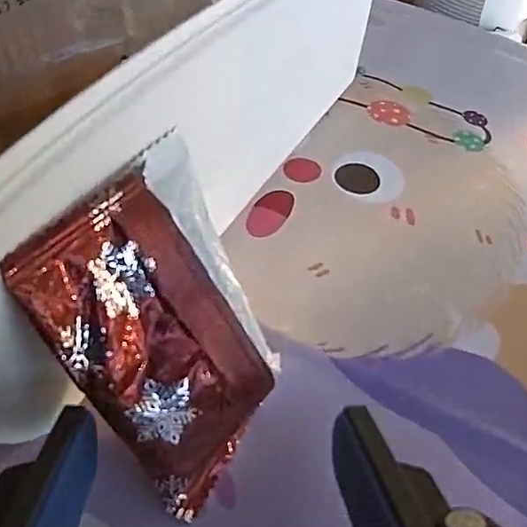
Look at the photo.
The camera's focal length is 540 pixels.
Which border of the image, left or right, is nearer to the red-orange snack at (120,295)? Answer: left
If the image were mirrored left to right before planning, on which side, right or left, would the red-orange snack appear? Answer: right
